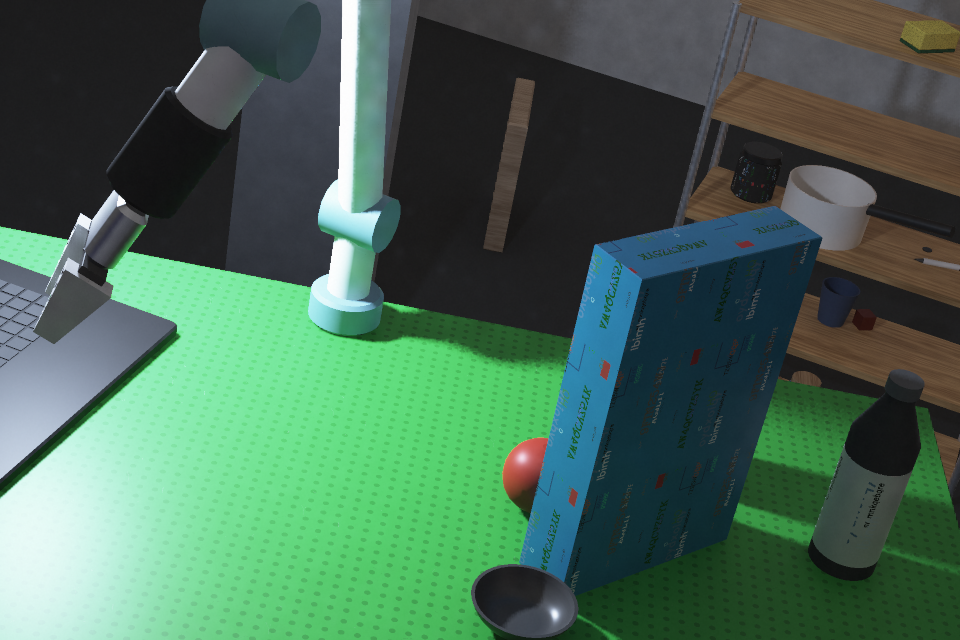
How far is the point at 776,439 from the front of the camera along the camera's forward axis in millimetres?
1626

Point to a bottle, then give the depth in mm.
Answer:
(869, 482), 1401 mm

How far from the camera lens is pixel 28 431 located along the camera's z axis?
55.68 inches

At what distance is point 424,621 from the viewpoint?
1314mm

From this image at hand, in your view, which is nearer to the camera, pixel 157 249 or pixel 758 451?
pixel 758 451

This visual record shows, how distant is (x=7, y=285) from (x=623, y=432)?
2.164 ft

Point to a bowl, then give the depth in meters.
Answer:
(523, 602), 1.348 meters

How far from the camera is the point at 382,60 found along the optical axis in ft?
4.863

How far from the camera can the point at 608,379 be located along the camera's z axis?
1255mm

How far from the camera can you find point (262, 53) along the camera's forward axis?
42.74 inches

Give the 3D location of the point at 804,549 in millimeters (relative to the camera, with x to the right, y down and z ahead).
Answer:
(290, 205, 1481)

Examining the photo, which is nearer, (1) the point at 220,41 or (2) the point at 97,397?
(1) the point at 220,41

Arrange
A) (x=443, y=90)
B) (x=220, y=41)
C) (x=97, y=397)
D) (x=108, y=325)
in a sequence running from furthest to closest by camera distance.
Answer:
(x=443, y=90) > (x=108, y=325) > (x=97, y=397) > (x=220, y=41)

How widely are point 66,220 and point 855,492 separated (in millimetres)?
2538

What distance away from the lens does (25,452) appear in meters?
1.389

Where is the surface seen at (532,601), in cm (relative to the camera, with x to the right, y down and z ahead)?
(4.3, 22.9, 134.9)

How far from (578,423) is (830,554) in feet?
0.992

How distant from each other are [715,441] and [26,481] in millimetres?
573

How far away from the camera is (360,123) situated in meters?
1.519
